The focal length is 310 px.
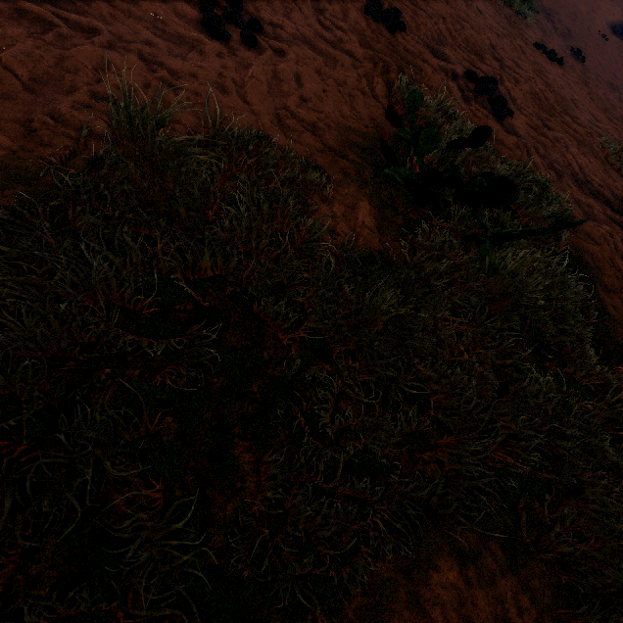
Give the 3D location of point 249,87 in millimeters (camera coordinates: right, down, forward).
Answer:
(-435, -1567, 2201)

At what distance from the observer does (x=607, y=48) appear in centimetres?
1018

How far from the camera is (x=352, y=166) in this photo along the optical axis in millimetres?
2213

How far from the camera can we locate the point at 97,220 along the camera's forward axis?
1.27 m

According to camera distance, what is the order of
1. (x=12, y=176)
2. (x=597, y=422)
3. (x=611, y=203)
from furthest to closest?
(x=611, y=203) > (x=597, y=422) > (x=12, y=176)

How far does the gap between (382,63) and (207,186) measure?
2.93 meters

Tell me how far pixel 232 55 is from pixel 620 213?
499cm

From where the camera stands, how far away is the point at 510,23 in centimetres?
735

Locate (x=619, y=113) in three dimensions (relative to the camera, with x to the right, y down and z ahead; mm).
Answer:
(7245, -4662, 7387)

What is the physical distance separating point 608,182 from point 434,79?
3.06 meters

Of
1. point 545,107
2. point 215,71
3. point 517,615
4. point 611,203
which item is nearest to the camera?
point 517,615

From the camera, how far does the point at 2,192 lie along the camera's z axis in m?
1.25

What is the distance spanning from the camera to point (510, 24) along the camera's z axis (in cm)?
735

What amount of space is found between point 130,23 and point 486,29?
22.6ft

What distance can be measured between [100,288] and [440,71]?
15.3 feet

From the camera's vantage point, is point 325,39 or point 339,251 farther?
point 325,39

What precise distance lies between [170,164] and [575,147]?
5.91 metres

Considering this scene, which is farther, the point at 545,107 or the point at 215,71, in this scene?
the point at 545,107

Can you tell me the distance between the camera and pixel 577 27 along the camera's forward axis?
32.7ft

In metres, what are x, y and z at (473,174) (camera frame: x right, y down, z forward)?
(1.47, -1.24, 2.84)

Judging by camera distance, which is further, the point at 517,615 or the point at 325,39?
the point at 325,39

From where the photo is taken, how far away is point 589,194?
3948mm

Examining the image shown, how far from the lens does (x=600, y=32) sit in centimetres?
1047
